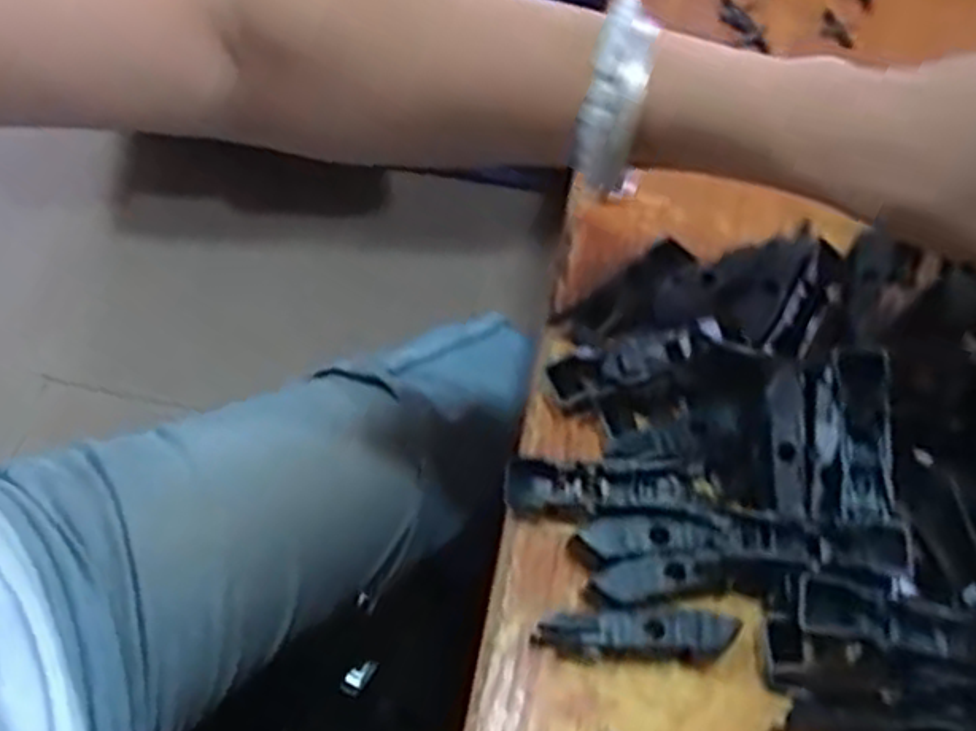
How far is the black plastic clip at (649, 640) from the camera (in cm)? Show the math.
Edge pixels: (533, 629), (737, 636)
True span ≈ 6.9 cm
Span in the image = √((737 − 533)² + (636 − 629)²) = 204 px
Focal length ≈ 990 px
Distance = focal length × true span / span in the image = 990 × 6.9 / 204 = 33.5 cm
